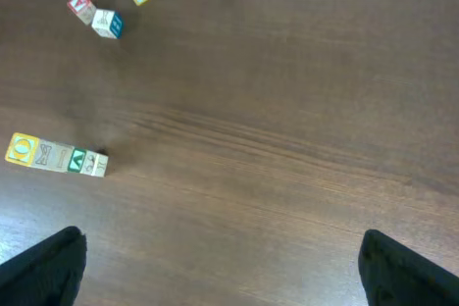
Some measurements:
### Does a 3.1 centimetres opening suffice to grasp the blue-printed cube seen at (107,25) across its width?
no

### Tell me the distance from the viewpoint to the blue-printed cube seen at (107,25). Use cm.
around 47.8 centimetres

